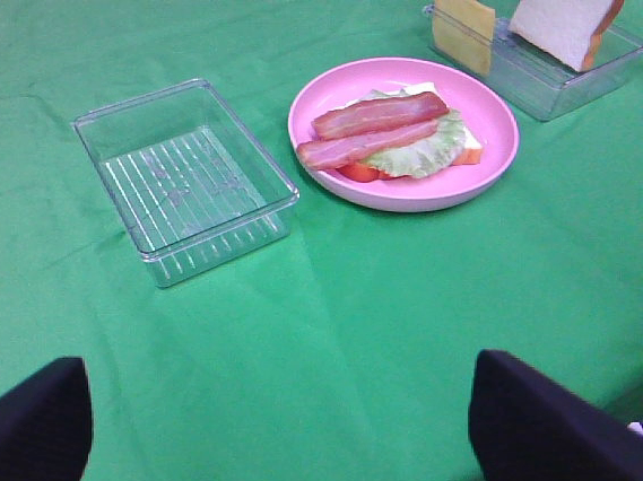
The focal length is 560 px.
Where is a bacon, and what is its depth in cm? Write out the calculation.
Pixel: (383, 113)
Edge pixels: (312, 125), (446, 104)
Size in pixels = sqrt((446 - 312)**2 + (125 - 104)**2) = 136 px
Actual size ~ 12.8 cm
Depth = focal length * actual size / size in pixels = 560 * 12.8 / 136 = 52.7 cm
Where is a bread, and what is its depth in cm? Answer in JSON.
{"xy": [566, 28], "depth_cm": 61.0}
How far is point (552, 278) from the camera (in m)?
0.440
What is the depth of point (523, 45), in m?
0.657
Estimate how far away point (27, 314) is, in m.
0.426
